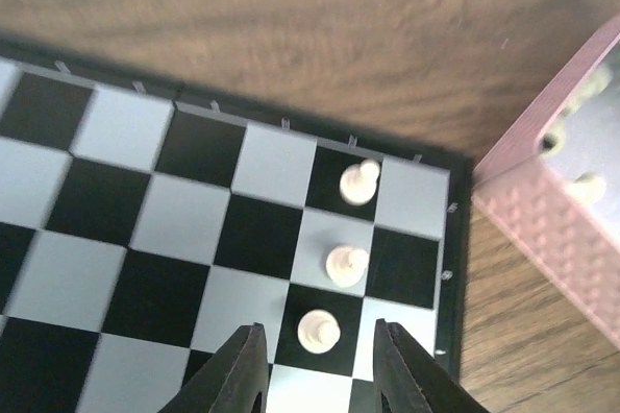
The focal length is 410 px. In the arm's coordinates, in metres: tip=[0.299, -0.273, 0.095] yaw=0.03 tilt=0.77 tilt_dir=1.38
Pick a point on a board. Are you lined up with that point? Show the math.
Board: pixel (163, 214)
Where the gripper would land if lowered vertically: (285, 341)
Offset right in the picture ≈ -0.051 m
Offset up in the picture ≈ 0.049 m
Picture right, in the arm's axes = (cos(yaw), sin(yaw)) = (cos(0.03), sin(0.03)) = (1.000, 0.030)
Picture up, in the arm's axes = (-sin(yaw), cos(yaw)) = (-0.030, 1.000)
Move = offset right × picture right + offset up × picture up = -0.051 × (1.000, 0.030) + 0.049 × (-0.030, 1.000) = (-0.052, 0.047) m
New position = tip + move = (0.299, -0.273) + (-0.052, 0.047) = (0.247, -0.226) m
Distance to move = √((-0.052)² + 0.047²) = 0.070 m
Lined up (within 0.02 m)? 0.070 ≥ 0.02, so no
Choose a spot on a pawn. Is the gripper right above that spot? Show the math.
Pawn: pixel (360, 177)
Where the gripper would land if lowered vertically: (285, 341)
Offset right in the picture ≈ 0.028 m
Offset up in the picture ≈ 0.064 m
Picture right, in the arm's axes = (cos(yaw), sin(yaw)) = (cos(0.03), sin(0.03)) = (1.000, 0.030)
Picture up, in the arm's axes = (-sin(yaw), cos(yaw)) = (-0.030, 1.000)
Move = offset right × picture right + offset up × picture up = 0.028 × (1.000, 0.030) + 0.064 × (-0.030, 1.000) = (0.026, 0.065) m
New position = tip + move = (0.299, -0.273) + (0.026, 0.065) = (0.325, -0.208) m
Distance to move = √(0.026² + 0.065²) = 0.070 m
Lined up (within 0.02 m)? 0.070 ≥ 0.02, so no
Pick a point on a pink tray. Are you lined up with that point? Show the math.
Pink tray: pixel (589, 247)
Where the gripper would land if lowered vertically: (285, 341)
Offset right in the picture ≈ 0.127 m
Offset up in the picture ≈ 0.037 m
Picture right, in the arm's axes = (cos(yaw), sin(yaw)) = (cos(0.03), sin(0.03)) = (1.000, 0.030)
Picture up, in the arm's axes = (-sin(yaw), cos(yaw)) = (-0.030, 1.000)
Move = offset right × picture right + offset up × picture up = 0.127 × (1.000, 0.030) + 0.037 × (-0.030, 1.000) = (0.126, 0.041) m
New position = tip + move = (0.299, -0.273) + (0.126, 0.041) = (0.425, -0.232) m
Distance to move = √(0.126² + 0.041²) = 0.133 m
Lined up (within 0.02 m)? 0.133 ≥ 0.02, so no
